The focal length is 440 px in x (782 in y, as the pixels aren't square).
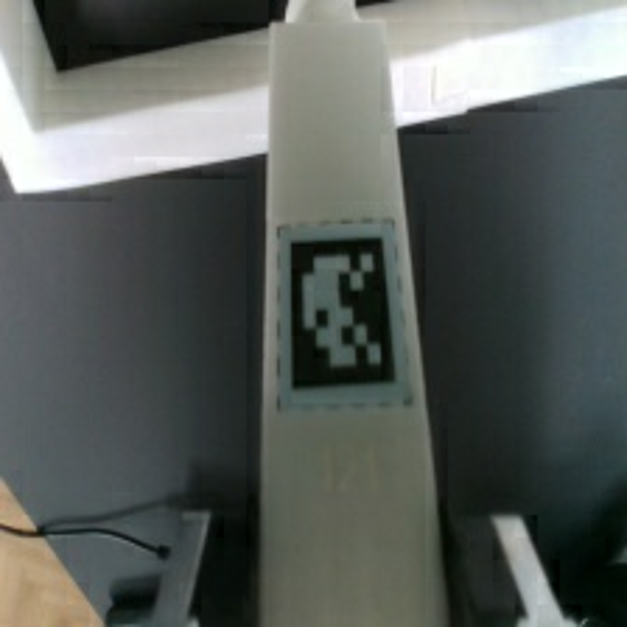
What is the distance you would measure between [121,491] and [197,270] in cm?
18.3

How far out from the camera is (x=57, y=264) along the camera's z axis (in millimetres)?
286

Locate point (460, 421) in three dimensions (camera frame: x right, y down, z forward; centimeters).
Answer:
(11.8, 5.3, 36.7)

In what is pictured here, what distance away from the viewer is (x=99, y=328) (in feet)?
1.023

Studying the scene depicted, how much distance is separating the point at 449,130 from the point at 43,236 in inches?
9.74

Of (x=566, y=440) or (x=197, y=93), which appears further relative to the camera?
(x=566, y=440)

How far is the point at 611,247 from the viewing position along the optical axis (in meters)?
0.287

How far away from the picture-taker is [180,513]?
1.373 ft

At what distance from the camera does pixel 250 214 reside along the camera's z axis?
0.888 feet

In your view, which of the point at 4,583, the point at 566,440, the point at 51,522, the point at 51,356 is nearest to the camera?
the point at 51,356

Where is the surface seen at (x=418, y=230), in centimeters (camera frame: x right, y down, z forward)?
(6.3, -2.8, 27.9)

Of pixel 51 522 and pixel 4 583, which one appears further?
pixel 4 583

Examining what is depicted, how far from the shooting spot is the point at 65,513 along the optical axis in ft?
1.366

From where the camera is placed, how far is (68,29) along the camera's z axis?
8.64 inches

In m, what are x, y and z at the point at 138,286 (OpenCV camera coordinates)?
(-0.120, -0.008, 0.295)

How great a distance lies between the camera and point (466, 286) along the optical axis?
30.1 cm

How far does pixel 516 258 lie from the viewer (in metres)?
0.291

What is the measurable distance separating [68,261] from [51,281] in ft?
0.059

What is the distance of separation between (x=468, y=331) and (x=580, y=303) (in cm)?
7.6

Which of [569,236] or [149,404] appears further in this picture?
[149,404]

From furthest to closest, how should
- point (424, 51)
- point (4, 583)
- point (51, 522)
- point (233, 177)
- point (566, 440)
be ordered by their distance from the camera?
point (4, 583), point (51, 522), point (566, 440), point (233, 177), point (424, 51)

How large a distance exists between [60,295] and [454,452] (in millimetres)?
314

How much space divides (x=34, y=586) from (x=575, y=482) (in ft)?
7.325
